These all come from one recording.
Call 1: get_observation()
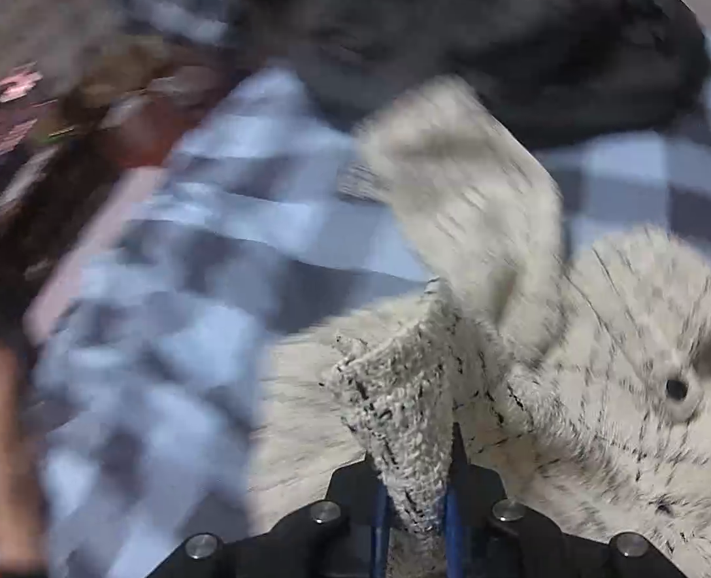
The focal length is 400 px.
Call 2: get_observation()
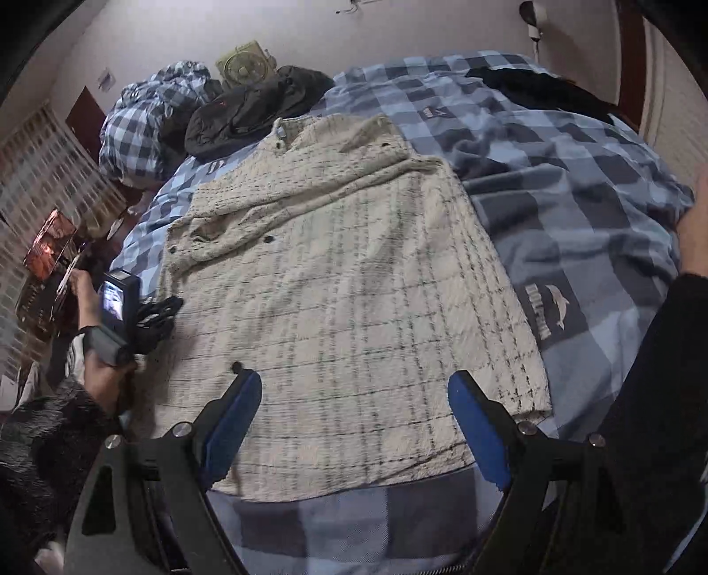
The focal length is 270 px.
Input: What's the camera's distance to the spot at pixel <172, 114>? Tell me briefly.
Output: It's about 107.8 cm away.
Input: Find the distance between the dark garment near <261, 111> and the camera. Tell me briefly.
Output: Somewhere near 63.1 cm.
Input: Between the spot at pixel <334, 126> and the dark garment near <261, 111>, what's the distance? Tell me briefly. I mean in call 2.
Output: Roughly 38.9 cm.
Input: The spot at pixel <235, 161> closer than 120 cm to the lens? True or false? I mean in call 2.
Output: True
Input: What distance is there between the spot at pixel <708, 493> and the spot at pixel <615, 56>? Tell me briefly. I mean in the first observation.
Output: 39.6 cm
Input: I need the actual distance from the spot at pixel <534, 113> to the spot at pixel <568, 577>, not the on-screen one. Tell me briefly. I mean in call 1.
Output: 38.7 cm
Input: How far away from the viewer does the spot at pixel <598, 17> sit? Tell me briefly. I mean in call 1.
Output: Depth: 28.1 cm.
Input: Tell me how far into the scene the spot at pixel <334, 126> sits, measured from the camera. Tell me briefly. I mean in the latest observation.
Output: The camera is 43.5 cm from the spot at pixel <334, 126>.
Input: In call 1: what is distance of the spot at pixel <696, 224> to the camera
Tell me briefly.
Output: About 24.6 cm from the camera.
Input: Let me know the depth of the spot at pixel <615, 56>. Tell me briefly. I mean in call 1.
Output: Its depth is about 29.1 cm.
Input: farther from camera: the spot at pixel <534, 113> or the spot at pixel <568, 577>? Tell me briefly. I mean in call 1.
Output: The spot at pixel <534, 113> is more distant.
